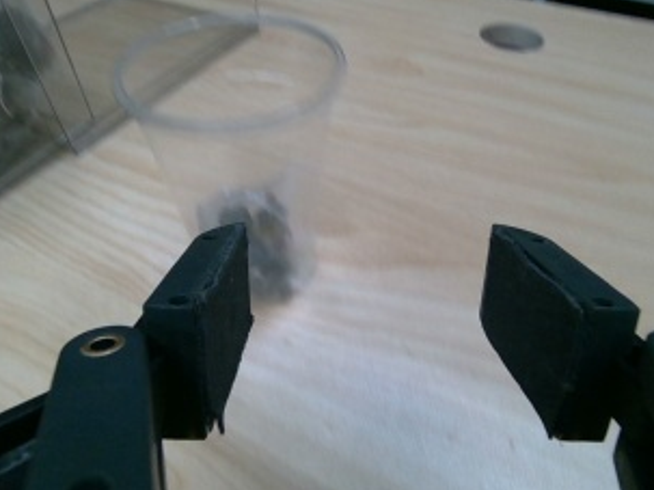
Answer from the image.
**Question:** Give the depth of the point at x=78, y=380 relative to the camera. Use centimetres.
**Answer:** 6.2 centimetres.

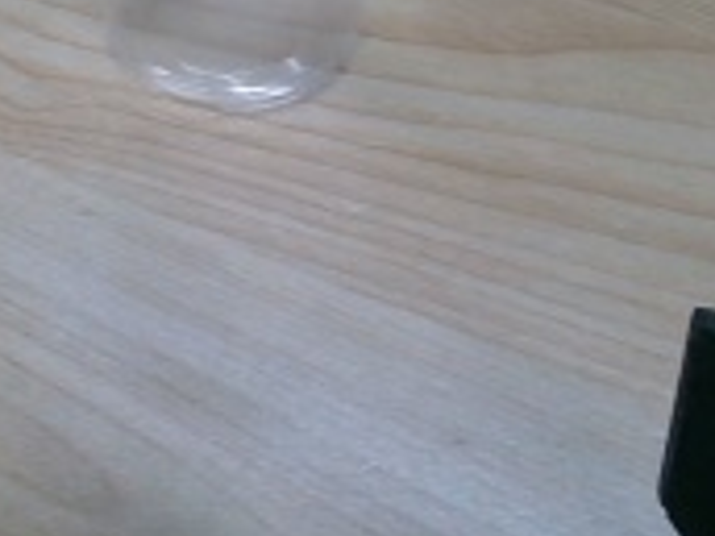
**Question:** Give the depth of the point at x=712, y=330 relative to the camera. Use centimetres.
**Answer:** 9.6 centimetres.

